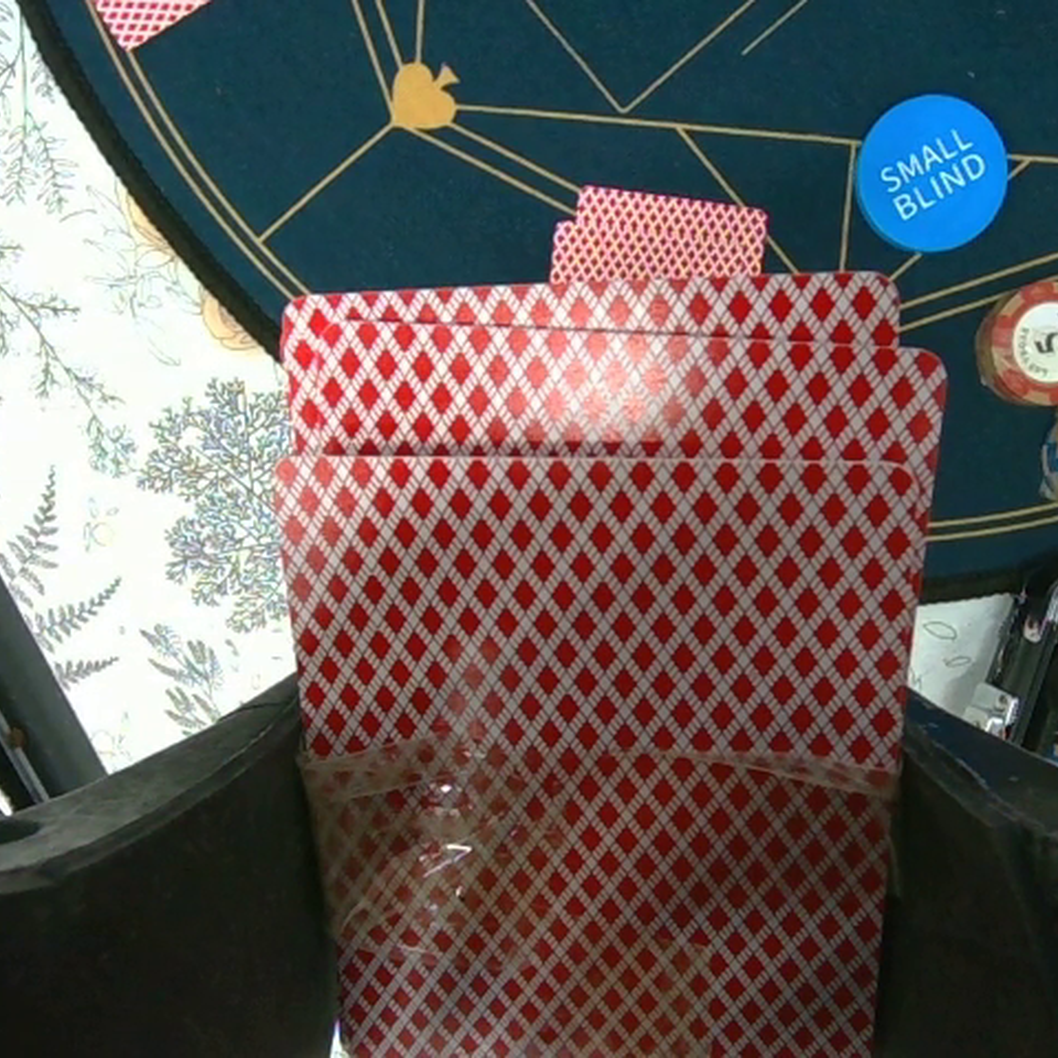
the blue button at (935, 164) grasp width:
5 centimetres.
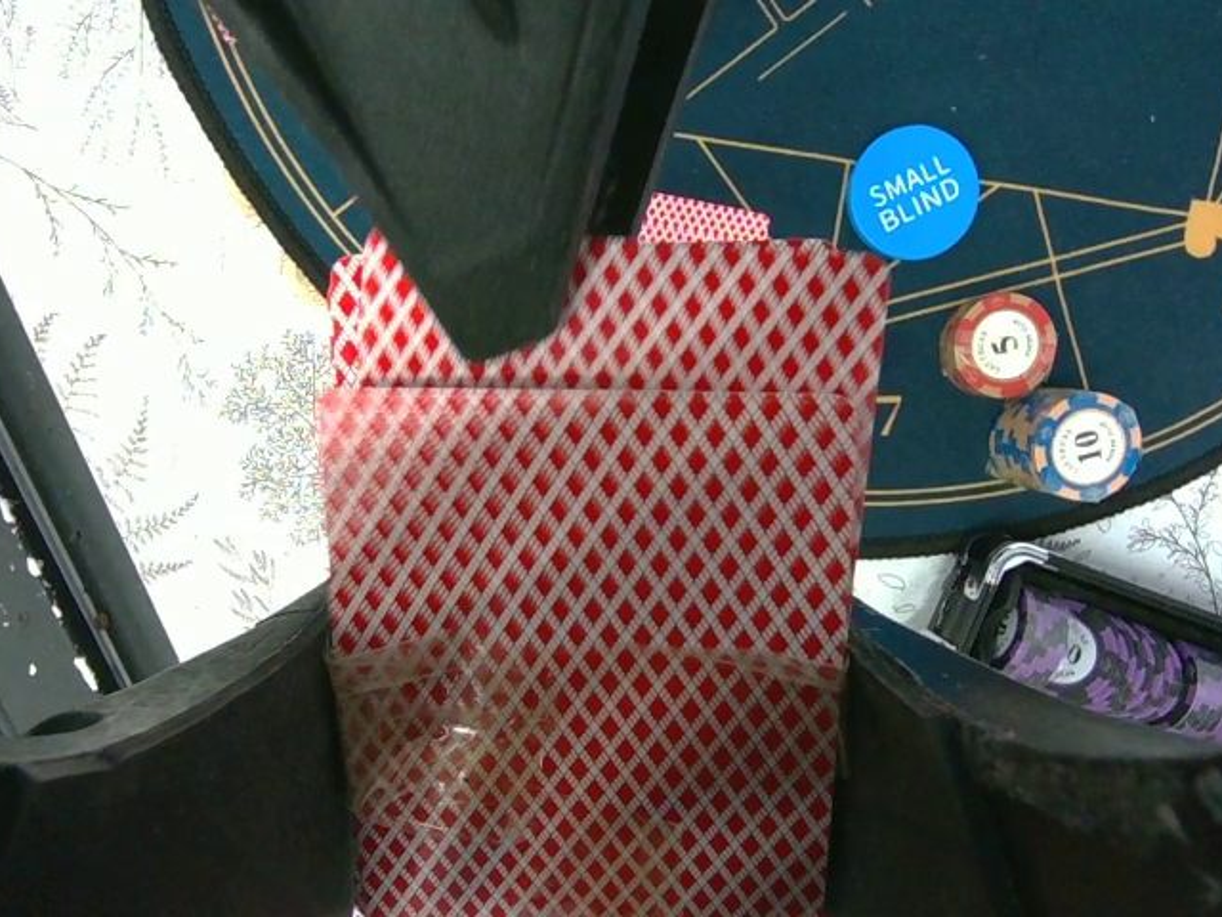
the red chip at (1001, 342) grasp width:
4 centimetres.
